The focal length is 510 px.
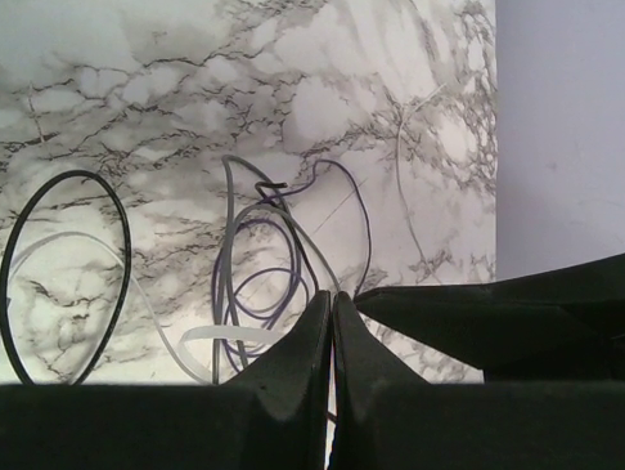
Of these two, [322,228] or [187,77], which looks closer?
[187,77]

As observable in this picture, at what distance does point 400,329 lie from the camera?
0.584ft

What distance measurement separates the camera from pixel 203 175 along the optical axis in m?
0.269

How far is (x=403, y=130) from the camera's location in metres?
0.446

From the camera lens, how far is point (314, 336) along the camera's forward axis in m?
0.104

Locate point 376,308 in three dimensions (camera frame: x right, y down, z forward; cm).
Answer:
(2.1, 2.5, 16.8)

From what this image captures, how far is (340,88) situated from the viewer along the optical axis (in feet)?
1.204

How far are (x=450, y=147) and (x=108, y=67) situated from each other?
1.279 ft

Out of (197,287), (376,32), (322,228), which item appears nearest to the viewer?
(197,287)

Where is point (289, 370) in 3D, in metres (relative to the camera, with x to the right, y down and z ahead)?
(-0.004, 0.023, 0.086)

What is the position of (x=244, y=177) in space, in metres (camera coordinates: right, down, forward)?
(-0.039, -0.033, 0.294)

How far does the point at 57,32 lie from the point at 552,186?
65.5cm

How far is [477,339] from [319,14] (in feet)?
0.840

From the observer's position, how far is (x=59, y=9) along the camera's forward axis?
20.8cm

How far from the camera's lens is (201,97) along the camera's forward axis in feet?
0.874

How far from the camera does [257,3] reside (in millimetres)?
297

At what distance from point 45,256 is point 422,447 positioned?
0.687 feet

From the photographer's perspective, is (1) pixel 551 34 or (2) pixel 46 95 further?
(1) pixel 551 34

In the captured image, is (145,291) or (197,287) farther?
(197,287)

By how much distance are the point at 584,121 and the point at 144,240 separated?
63.1 centimetres

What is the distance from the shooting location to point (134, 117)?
0.236 m

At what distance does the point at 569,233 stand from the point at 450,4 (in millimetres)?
359

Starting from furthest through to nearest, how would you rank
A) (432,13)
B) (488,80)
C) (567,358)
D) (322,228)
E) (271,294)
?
(488,80) → (432,13) → (322,228) → (271,294) → (567,358)
